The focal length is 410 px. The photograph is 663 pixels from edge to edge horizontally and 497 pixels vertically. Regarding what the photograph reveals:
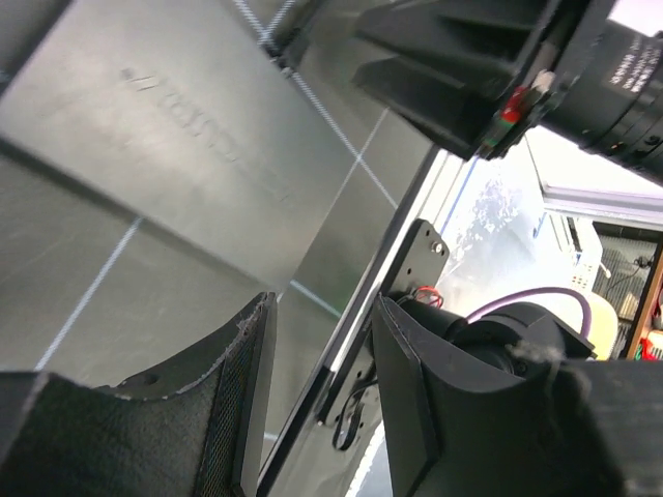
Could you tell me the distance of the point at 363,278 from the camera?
34.2 cm

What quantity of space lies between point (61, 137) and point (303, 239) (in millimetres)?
133

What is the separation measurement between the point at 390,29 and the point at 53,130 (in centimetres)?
15.1

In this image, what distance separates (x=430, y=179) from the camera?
1.238 ft

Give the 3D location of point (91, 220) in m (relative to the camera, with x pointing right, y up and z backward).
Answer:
(-0.110, 0.014, -0.184)

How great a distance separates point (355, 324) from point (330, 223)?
9.6 centimetres

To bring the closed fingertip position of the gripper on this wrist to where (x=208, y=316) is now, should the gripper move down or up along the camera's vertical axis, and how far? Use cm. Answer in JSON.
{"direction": "down", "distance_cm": 2.1}

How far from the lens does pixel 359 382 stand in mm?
352

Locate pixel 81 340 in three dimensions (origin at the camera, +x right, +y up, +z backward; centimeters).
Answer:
(-12.0, -4.3, -19.2)

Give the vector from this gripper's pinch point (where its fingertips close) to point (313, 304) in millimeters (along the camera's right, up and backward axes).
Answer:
(-11, -22, -155)

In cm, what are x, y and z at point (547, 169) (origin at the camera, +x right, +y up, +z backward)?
(29.6, 11.2, -55.7)

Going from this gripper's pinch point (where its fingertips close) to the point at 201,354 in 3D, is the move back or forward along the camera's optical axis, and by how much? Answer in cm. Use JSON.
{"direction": "back", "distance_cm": 6.0}

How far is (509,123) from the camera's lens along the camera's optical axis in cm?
19.8

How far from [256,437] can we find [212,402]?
0.047 meters

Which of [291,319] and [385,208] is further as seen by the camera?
[385,208]

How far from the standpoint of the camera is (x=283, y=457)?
316 millimetres

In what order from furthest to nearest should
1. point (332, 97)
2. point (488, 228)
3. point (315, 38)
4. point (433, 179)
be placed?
point (488, 228) → point (433, 179) → point (332, 97) → point (315, 38)

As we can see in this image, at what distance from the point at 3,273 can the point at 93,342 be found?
2.00 inches

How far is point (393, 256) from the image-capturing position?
14.11 inches

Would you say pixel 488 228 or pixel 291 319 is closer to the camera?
pixel 291 319

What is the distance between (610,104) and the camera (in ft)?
0.628

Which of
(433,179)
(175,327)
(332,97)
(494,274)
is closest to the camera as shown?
(175,327)

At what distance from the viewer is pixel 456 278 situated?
451mm

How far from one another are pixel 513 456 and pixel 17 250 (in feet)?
0.640

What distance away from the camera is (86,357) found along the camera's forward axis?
0.196 m

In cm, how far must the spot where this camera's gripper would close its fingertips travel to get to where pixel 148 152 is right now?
9.8

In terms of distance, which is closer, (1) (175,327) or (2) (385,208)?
(1) (175,327)
